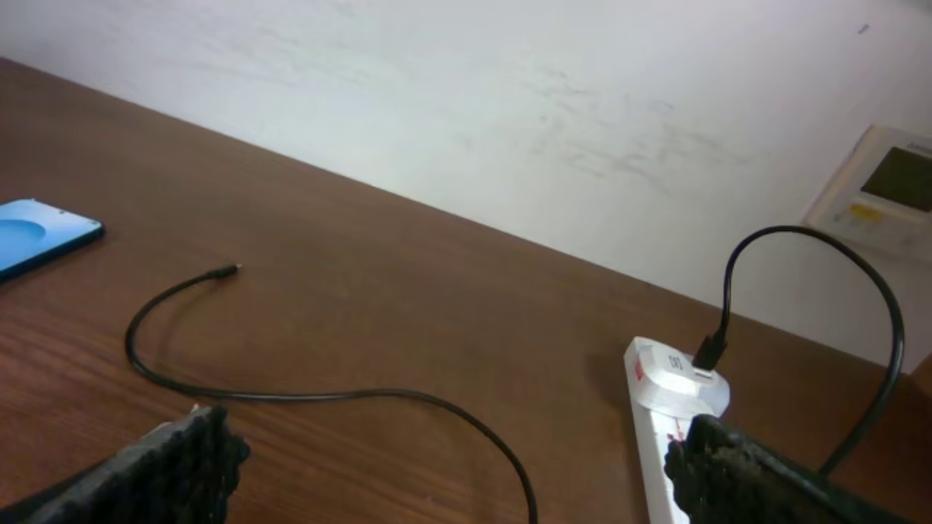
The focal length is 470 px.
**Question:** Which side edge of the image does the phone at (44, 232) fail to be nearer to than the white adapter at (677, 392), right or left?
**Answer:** Right

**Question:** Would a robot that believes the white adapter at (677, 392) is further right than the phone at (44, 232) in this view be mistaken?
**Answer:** No

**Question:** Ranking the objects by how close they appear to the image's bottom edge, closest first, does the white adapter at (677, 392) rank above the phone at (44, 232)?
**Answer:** Yes

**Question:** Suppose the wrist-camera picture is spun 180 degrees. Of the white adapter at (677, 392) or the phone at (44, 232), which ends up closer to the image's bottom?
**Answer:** The phone

